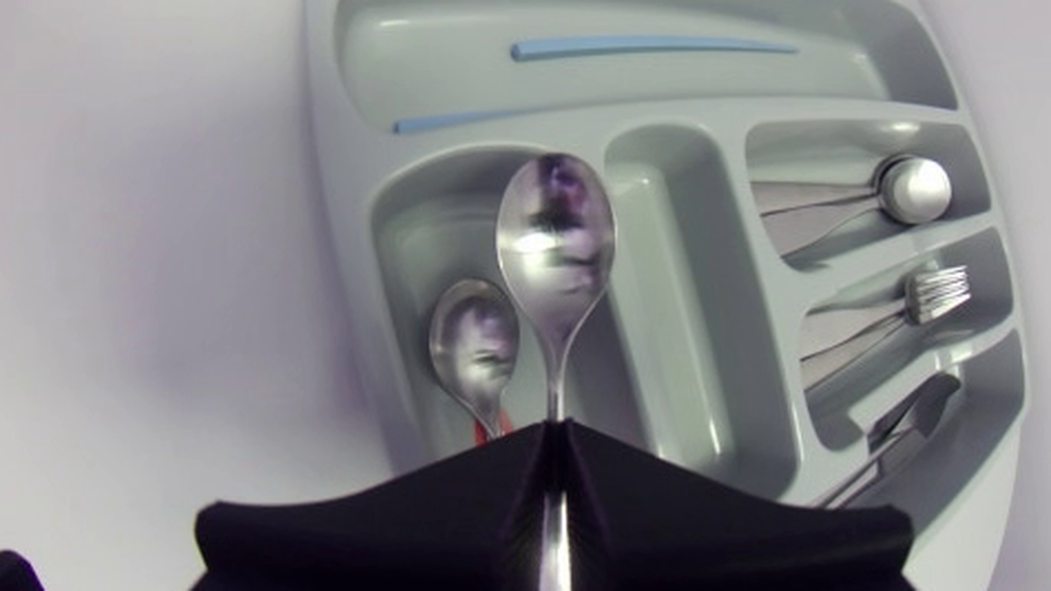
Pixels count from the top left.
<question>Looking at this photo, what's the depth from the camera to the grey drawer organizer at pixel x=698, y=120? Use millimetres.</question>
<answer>147</answer>
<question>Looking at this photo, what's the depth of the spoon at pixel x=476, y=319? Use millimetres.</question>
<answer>142</answer>
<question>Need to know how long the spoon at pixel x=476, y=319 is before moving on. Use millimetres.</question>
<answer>36</answer>
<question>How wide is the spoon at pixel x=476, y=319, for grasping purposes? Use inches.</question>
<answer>1</answer>
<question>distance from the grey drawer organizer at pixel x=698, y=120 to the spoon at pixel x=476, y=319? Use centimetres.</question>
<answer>9</answer>
